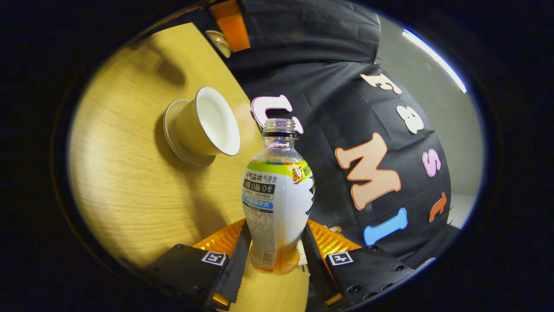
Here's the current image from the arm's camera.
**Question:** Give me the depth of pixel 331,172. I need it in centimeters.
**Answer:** Looks like 68.5 cm.

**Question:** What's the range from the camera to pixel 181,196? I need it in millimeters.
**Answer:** Roughly 124 mm.

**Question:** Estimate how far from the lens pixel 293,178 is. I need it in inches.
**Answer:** 3.8 in or so.

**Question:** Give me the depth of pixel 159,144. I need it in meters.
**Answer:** 0.108 m, roughly.

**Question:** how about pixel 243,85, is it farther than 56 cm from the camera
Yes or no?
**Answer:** Yes

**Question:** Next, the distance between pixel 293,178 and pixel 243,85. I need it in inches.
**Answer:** 38.1 in

